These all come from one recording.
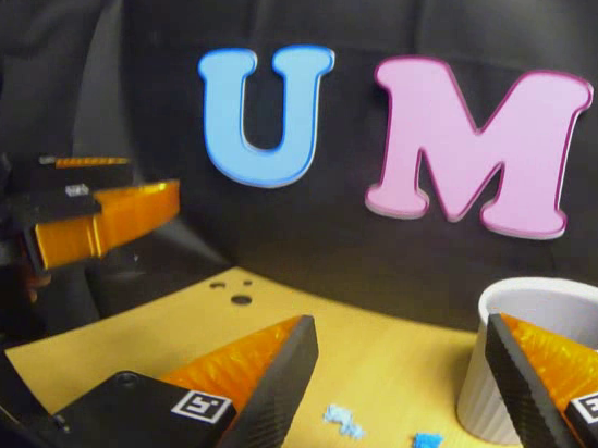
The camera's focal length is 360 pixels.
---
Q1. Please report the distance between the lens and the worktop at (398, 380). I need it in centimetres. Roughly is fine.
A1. 56

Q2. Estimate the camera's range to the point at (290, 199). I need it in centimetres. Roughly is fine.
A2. 78

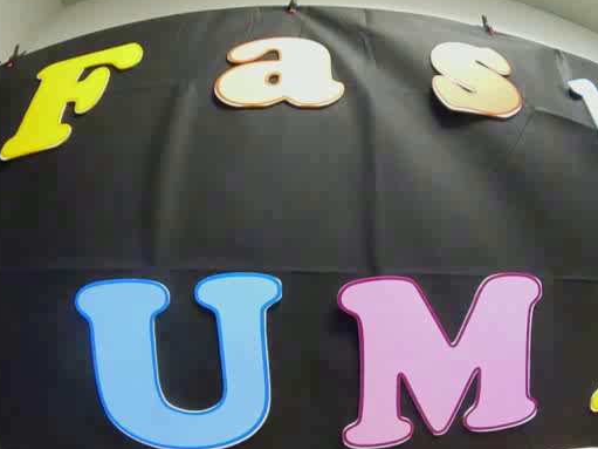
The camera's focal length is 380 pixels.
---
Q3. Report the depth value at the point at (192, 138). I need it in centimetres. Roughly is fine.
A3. 64

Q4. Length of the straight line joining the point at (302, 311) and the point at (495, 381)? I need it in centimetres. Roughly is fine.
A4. 35

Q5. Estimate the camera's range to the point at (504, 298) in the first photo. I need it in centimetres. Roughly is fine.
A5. 41

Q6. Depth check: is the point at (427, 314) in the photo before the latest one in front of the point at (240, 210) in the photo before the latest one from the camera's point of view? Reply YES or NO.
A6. YES

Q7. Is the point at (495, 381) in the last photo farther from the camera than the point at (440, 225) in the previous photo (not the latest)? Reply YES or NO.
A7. NO

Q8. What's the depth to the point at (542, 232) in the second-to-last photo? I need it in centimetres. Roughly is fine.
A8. 50

